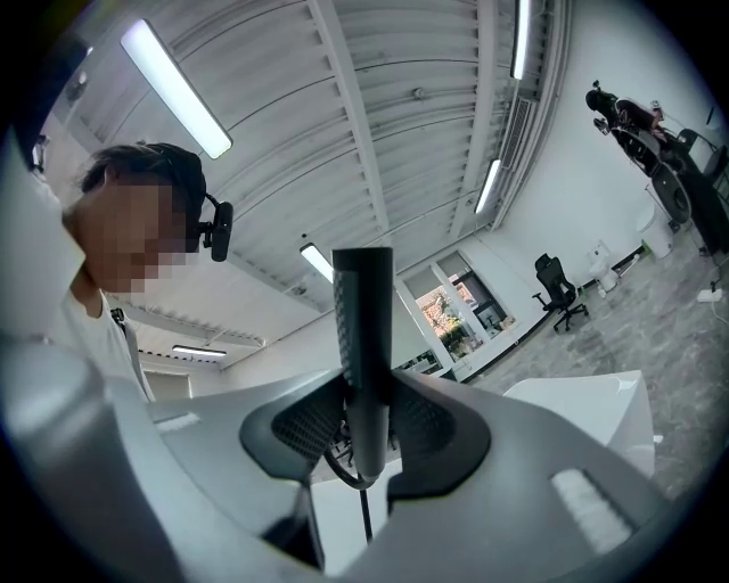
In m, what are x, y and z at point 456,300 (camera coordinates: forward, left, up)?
(3.417, -1.839, -0.273)

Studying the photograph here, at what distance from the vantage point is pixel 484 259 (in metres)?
3.54

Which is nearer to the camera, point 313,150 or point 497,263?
point 313,150

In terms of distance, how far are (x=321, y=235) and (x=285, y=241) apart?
1.584 ft

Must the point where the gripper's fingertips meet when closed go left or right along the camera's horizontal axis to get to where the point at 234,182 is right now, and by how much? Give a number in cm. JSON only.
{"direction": "left", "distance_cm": 119.4}

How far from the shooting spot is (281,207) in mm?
1585

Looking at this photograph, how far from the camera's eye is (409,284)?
3847mm

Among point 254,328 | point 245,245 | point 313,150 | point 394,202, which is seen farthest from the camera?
point 254,328

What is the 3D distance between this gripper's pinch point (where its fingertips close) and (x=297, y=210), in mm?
1995

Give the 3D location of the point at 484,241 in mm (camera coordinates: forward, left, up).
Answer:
(3675, -2817, 1112)

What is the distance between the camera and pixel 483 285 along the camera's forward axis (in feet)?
11.40

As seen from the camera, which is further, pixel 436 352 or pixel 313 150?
pixel 436 352

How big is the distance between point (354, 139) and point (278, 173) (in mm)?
781

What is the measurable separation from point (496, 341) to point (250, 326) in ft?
16.42

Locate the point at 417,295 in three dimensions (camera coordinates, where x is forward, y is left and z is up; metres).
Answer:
(3.722, -1.060, -0.183)

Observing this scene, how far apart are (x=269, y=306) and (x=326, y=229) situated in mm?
1868

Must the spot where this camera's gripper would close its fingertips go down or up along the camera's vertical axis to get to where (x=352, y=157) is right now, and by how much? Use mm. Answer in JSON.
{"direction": "up", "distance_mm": 1359}

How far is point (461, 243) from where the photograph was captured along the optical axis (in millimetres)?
3843

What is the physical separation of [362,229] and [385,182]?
75.2 centimetres

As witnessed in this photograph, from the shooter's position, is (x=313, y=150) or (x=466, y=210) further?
(x=466, y=210)

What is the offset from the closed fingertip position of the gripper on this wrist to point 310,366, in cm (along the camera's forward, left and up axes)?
(339.5, 131.4, -170.5)

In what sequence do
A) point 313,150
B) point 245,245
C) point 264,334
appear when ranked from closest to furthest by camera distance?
point 313,150, point 245,245, point 264,334

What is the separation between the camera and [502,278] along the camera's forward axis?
10.683 ft

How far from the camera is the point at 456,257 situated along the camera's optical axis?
153.36 inches

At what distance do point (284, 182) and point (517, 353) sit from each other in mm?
4189

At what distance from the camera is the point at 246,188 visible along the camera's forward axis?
124.4cm

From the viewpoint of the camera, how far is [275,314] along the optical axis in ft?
10.44
